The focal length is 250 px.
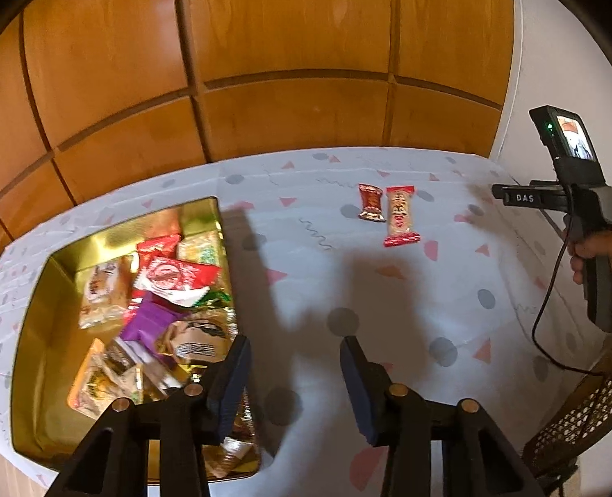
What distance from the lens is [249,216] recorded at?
13.31 inches

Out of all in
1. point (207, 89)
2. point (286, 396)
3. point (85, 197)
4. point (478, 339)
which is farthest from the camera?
point (85, 197)

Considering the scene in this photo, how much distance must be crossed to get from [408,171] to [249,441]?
0.478 meters

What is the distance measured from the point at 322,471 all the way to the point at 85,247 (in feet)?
1.225

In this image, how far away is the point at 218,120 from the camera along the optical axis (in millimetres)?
430

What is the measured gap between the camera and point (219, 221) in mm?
257

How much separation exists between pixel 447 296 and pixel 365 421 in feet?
0.753

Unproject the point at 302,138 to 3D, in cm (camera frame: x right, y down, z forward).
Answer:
(-0.5, -23.3, 49.7)

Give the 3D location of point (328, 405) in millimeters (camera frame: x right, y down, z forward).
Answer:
(19, 122, 170)

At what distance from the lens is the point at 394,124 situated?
19.76 inches

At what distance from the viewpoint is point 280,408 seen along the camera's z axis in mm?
168

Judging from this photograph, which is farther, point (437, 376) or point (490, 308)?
point (490, 308)

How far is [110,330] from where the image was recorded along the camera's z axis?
0.206m

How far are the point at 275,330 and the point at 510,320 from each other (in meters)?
0.271

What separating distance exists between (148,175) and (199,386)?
0.543 m

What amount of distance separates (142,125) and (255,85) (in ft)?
0.782

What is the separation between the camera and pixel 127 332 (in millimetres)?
182

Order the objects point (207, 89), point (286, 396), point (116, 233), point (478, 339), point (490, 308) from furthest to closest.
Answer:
1. point (207, 89)
2. point (116, 233)
3. point (490, 308)
4. point (478, 339)
5. point (286, 396)

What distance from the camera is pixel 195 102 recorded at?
1.290 feet

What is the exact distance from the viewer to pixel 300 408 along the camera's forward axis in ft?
0.555

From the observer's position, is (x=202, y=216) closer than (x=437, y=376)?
No

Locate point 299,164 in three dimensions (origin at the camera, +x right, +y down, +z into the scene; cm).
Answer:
(-1.1, -15.5, 44.4)

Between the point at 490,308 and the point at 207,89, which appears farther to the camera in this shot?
the point at 207,89
